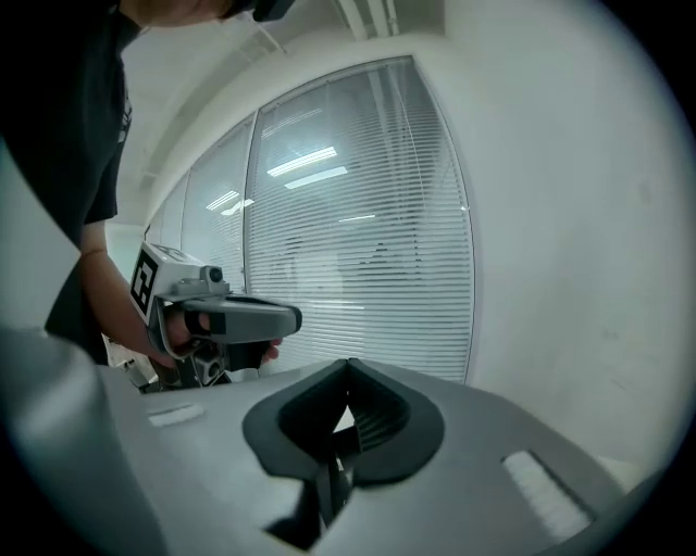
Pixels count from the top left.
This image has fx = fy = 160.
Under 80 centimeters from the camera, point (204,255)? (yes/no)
no
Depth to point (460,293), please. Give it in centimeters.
56.4 centimeters
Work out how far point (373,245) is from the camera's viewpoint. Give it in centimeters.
65.7 centimeters
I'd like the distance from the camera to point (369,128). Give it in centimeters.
62.5 centimeters
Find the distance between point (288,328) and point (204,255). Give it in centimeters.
141.9 centimeters
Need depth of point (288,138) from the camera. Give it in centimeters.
75.7 centimeters
